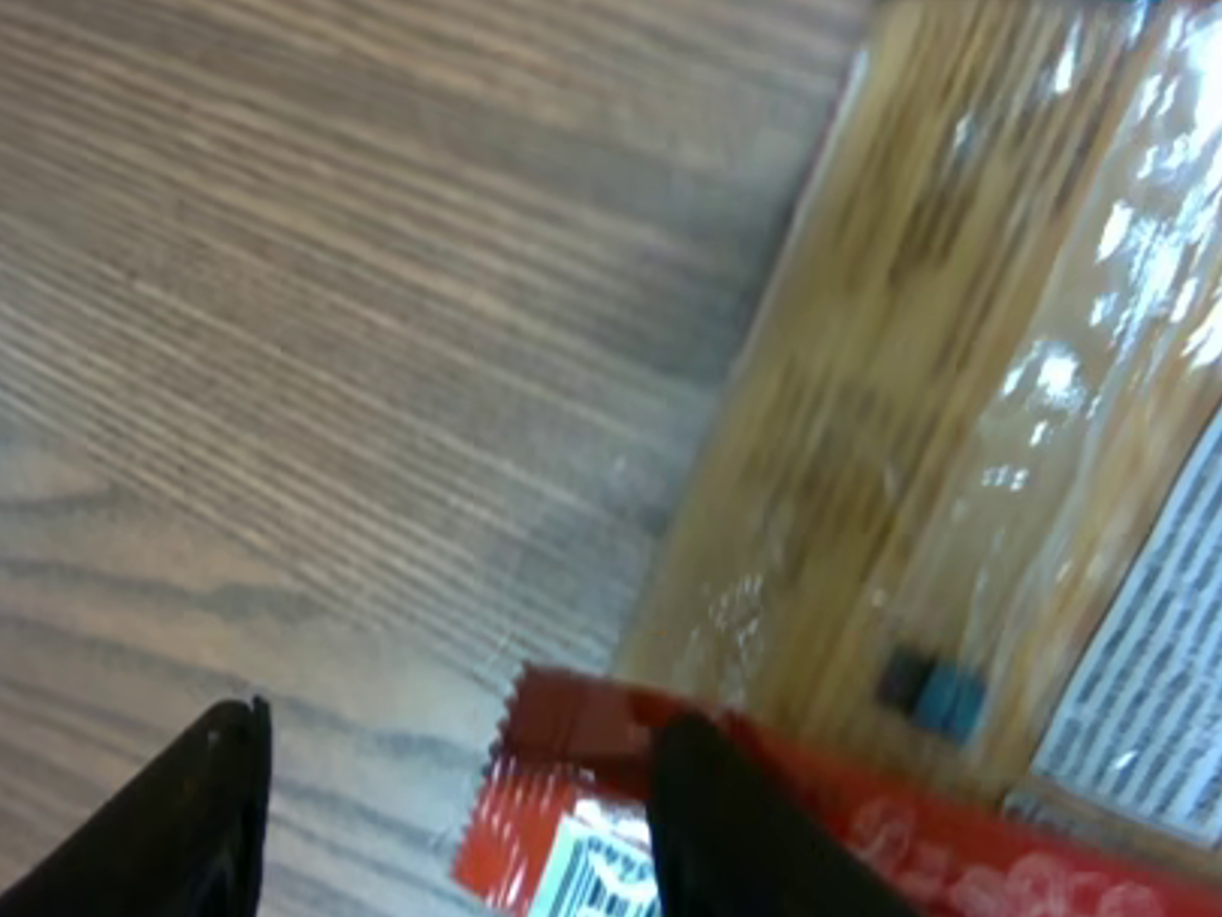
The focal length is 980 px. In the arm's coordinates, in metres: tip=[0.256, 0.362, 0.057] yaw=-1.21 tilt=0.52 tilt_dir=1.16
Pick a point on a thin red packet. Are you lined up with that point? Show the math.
Thin red packet: at (1006, 882)
Where the gripper would land: (499, 719)
Error right in the picture: about 0.050 m
Error up in the picture: about -0.015 m
Picture right, in the arm's axes = (cos(yaw), sin(yaw)) = (cos(-1.21), sin(-1.21)) = (0.353, -0.936)
Picture up, in the arm's axes = (-sin(yaw), cos(yaw)) = (0.936, 0.353)
Move = error right * picture right + error up * picture up = 0.050 * (0.353, -0.936) + (-0.015) * (0.936, 0.353) = (0.004, -0.052) m
Target = tip + move = (0.256, 0.362) + (0.004, -0.052) = (0.260, 0.310) m
Distance to move = sqrt(0.004^2 + (-0.052)^2) = 0.052 m
Lined up (within 0.02 m)? 0.052 >= 0.02, so no
